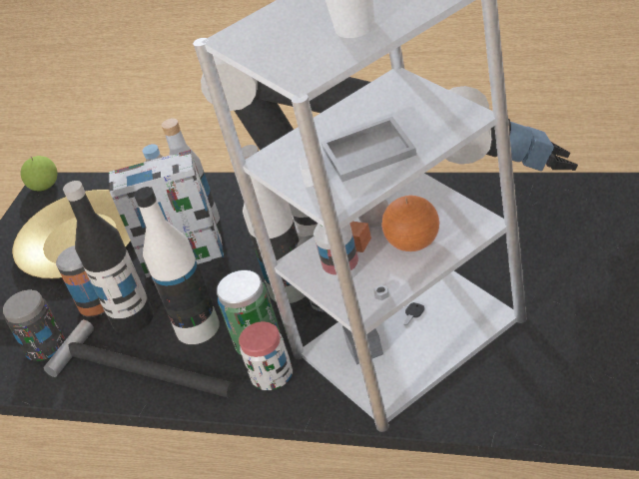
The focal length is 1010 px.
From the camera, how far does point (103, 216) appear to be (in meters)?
2.023

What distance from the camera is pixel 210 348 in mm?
1691

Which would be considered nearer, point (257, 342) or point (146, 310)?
point (257, 342)

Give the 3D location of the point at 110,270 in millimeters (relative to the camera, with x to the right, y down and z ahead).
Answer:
(-343, 52, 1662)

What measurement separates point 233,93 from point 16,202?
723 millimetres

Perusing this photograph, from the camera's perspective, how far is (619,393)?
1458mm

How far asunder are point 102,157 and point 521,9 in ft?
5.828

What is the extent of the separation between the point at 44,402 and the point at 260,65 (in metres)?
0.780

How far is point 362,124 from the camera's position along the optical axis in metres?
1.396

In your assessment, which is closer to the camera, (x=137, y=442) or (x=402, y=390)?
(x=402, y=390)

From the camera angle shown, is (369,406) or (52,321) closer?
(369,406)

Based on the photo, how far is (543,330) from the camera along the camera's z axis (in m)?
1.575

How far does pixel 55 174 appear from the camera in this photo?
212.1 cm

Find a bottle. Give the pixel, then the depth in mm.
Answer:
(176, 273), 1602 mm

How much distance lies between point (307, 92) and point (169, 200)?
686 millimetres

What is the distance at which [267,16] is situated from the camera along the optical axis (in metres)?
1.276

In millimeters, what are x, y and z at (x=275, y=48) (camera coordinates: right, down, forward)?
(-53, -229, 1212)

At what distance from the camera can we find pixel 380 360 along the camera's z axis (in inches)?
62.28
